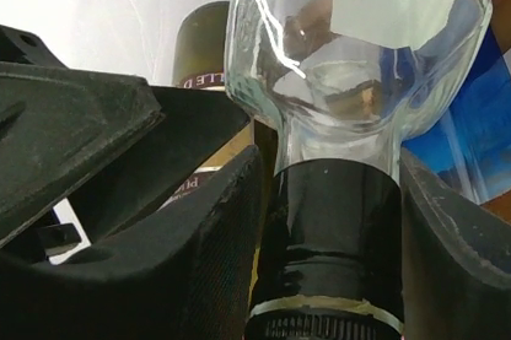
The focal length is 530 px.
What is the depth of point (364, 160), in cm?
11.4
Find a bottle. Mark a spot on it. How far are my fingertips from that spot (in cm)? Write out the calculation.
Where the fingertips would meet: pixel (325, 158), depth ≈ 14.9 cm
Bottle: pixel (360, 12), depth ≈ 12.4 cm
Ahead = object depth - fingertip depth = 12.4 - 14.9 = -2.5 cm
Right of the fingertips ≈ 0.8 cm
Down from the fingertips ≈ -3.7 cm
Distance = sqrt(ahead^2 + right^2 + down^2) = sqrt((-2.5)^2 + 0.8^2 + (-3.7)^2) = 4.5 cm
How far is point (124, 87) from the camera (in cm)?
13.1
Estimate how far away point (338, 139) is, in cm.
11.7
